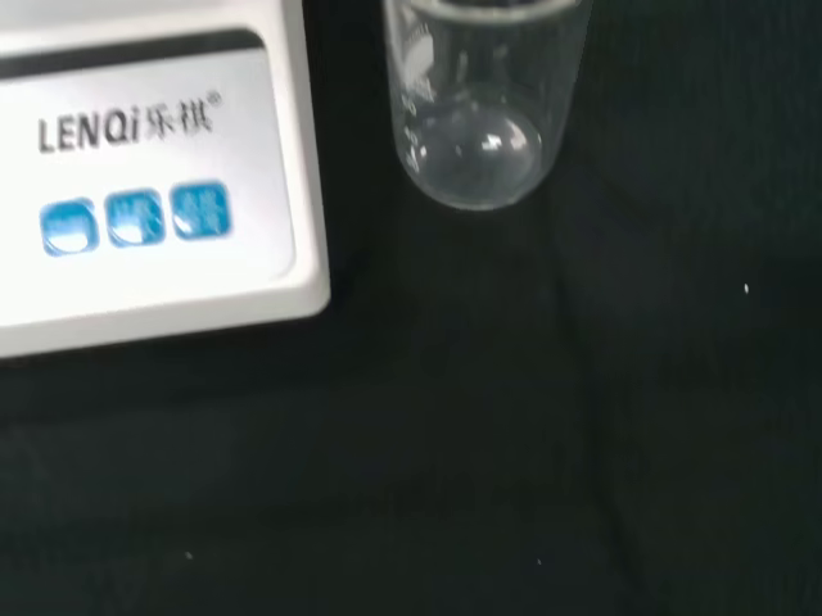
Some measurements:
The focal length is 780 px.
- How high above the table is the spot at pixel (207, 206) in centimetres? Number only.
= 3.4
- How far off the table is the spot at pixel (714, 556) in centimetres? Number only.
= 0.0
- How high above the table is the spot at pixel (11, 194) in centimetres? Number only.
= 3.6
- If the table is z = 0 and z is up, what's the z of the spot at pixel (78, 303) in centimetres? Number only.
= 2.4
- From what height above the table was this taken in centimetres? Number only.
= 19.5
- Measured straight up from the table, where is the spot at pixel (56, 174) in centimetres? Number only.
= 3.8
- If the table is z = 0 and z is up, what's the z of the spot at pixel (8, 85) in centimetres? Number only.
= 4.7
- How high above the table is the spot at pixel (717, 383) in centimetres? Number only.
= 0.0
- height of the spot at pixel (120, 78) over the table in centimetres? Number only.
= 4.7
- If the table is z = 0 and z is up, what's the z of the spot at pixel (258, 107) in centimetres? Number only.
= 4.4
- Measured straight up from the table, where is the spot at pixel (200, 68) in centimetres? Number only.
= 4.8
